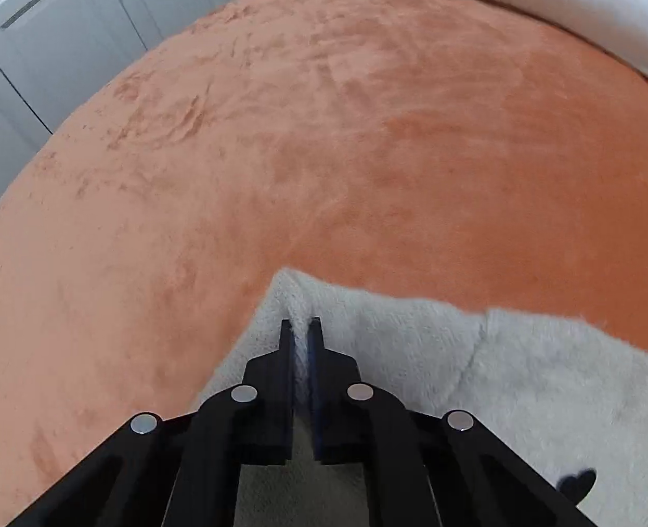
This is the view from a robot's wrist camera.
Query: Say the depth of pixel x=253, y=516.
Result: Approximately 3.8 inches.
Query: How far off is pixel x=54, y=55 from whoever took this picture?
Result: Approximately 20.2 inches.
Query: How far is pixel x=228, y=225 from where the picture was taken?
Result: Approximately 6.6 inches.
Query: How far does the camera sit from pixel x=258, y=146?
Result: Approximately 7.6 inches.
